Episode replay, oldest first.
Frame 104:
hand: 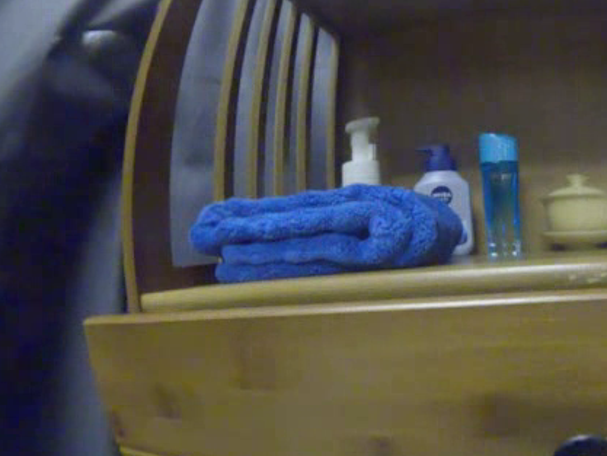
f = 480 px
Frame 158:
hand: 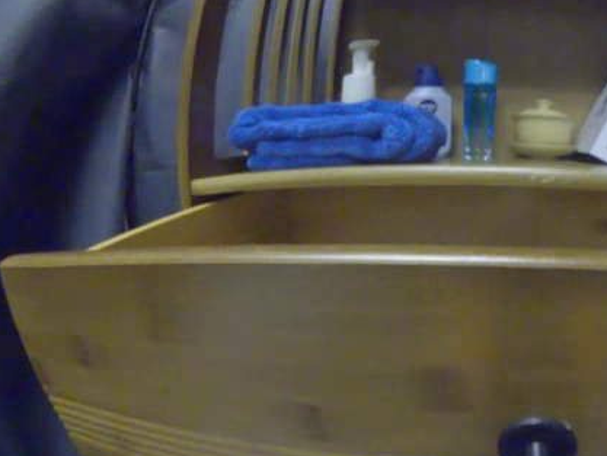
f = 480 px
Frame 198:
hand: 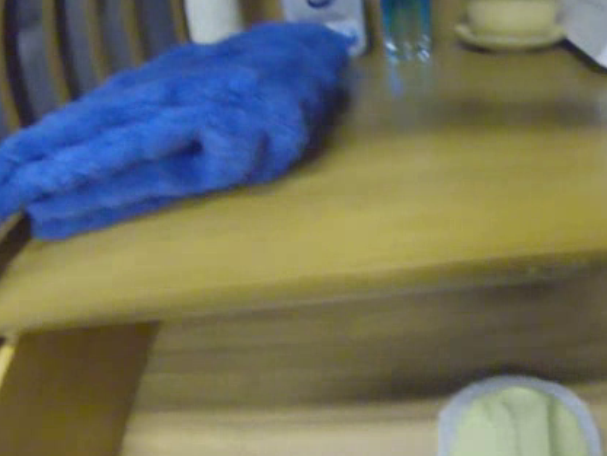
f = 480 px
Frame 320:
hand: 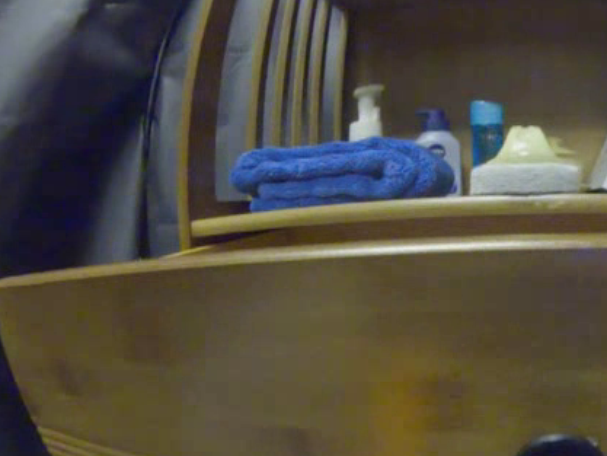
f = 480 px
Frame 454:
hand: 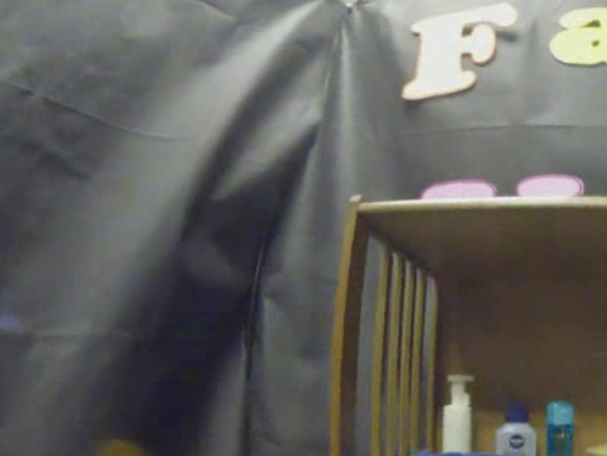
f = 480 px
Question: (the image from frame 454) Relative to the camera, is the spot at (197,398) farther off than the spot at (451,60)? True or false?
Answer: False.

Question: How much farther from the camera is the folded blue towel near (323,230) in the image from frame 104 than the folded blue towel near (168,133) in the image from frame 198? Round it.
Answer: 12cm.

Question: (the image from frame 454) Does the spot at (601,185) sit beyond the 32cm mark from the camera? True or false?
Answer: True.

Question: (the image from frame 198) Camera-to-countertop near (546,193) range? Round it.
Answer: 16cm.

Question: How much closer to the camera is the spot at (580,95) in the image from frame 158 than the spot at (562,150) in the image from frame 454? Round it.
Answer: 29cm.

